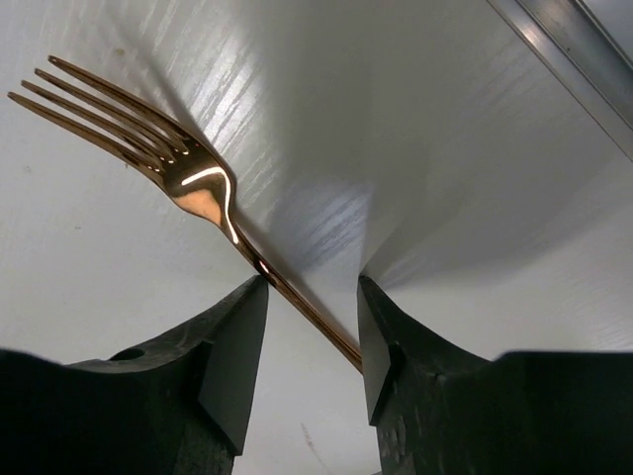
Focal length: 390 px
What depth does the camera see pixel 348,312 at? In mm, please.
159
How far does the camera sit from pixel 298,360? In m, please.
0.19
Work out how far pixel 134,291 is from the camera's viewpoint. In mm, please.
161
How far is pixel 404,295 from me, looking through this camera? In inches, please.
6
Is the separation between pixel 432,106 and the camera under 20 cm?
Yes.
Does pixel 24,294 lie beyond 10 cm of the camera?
Yes.
